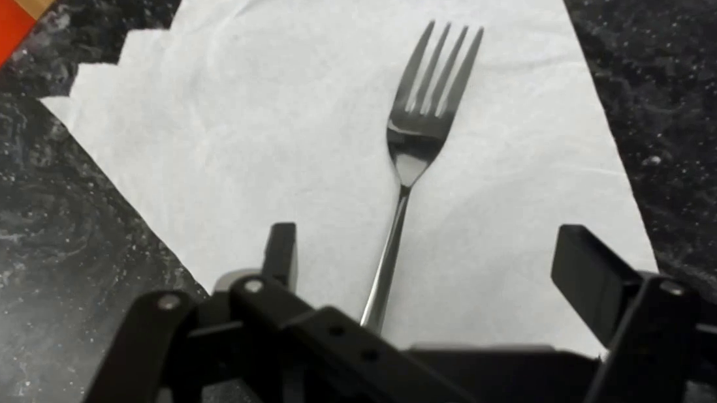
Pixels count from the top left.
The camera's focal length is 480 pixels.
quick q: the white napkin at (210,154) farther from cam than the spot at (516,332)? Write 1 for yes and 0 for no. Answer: 0
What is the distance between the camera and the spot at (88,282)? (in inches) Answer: Estimated at 9.1 in.
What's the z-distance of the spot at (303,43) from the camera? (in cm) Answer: The spot at (303,43) sits about 18.4 cm away.
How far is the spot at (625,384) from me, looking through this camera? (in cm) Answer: Close to 7.8 cm.
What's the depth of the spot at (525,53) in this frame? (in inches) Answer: 7.4 in, roughly.
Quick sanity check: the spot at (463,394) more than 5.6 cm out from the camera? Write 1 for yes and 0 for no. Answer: 1
